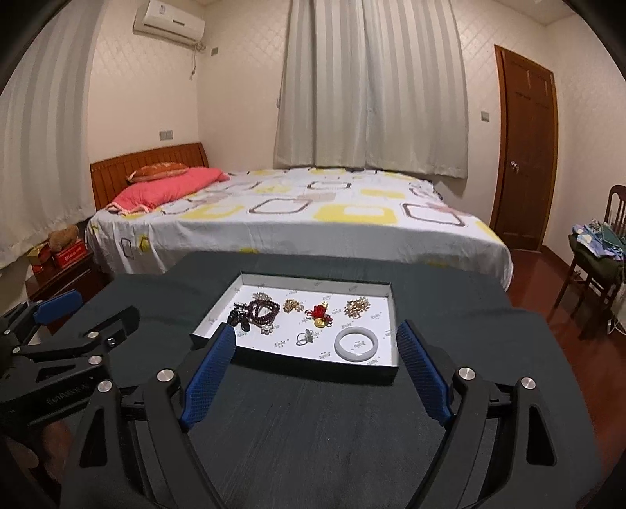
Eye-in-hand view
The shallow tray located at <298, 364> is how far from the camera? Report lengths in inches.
12 in

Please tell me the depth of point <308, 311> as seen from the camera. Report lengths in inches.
17 in

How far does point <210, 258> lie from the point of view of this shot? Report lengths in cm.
71 cm

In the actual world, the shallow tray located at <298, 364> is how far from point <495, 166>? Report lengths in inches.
91 in

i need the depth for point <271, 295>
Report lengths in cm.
49 cm

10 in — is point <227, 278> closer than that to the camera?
no

